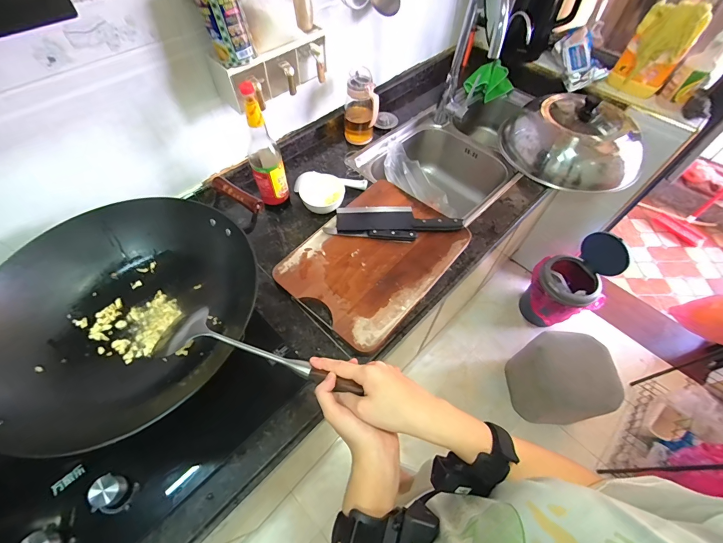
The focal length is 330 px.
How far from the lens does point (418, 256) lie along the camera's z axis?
0.741m

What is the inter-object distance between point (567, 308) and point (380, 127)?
1050 millimetres

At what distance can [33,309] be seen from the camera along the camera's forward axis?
0.523m

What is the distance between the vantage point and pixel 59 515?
2.005 feet

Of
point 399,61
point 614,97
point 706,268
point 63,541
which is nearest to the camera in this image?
point 63,541

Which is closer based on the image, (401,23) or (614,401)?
(401,23)

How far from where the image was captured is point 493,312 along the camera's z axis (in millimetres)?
1540

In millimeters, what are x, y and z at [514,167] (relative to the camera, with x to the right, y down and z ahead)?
(454, -310, 985)

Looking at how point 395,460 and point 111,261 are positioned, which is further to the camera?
point 111,261

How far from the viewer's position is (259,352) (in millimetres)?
436

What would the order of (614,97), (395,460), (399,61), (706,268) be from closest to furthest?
(395,460), (399,61), (614,97), (706,268)

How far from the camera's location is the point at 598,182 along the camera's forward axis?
0.957 m

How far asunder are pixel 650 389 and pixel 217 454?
1.688 m

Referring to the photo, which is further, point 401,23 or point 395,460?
point 401,23

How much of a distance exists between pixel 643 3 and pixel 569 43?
1.680ft

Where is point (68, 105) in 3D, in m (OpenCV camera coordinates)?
(-0.479, -0.270, 0.541)

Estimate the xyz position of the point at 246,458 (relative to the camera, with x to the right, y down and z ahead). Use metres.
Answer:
(-0.186, 0.301, 0.535)

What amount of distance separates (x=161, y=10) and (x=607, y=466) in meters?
1.870

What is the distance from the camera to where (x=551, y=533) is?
0.226m

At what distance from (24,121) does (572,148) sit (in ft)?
3.930

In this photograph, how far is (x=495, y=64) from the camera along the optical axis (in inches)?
45.80

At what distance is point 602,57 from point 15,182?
1.767 metres

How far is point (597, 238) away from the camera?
1.370 metres
